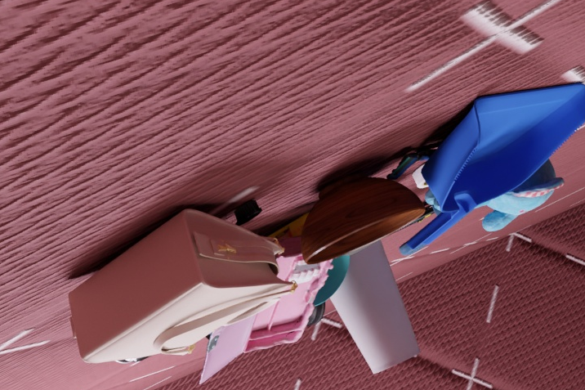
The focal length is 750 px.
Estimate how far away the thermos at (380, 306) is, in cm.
116.5
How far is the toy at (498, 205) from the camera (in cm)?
104.2
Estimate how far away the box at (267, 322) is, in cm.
97.2
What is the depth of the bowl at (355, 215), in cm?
84.3
